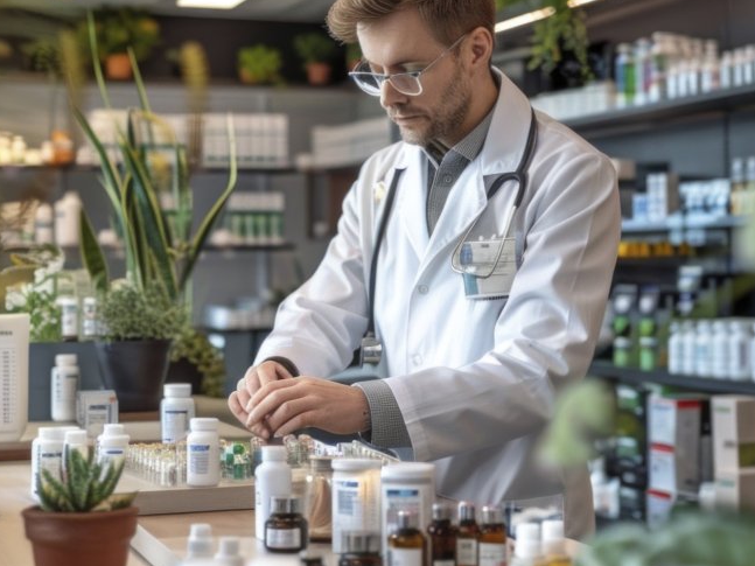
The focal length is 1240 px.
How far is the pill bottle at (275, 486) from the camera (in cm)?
152.5
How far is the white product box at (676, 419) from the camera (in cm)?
462.9
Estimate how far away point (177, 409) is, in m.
2.309
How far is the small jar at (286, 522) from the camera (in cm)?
142.4
